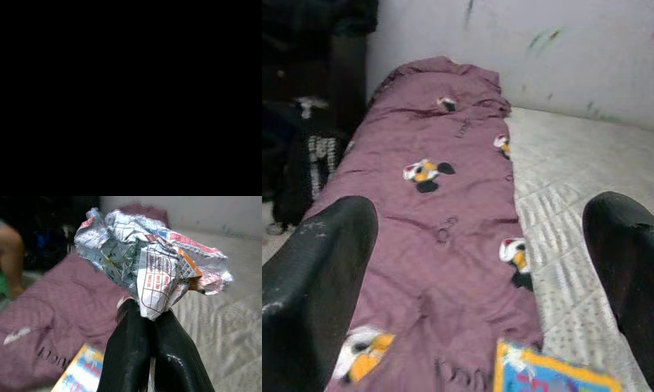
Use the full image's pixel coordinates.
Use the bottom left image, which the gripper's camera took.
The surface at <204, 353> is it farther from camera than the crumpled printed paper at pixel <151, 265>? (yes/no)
yes
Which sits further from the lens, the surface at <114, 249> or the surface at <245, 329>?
the surface at <245, 329>
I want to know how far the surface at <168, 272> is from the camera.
7.1 centimetres
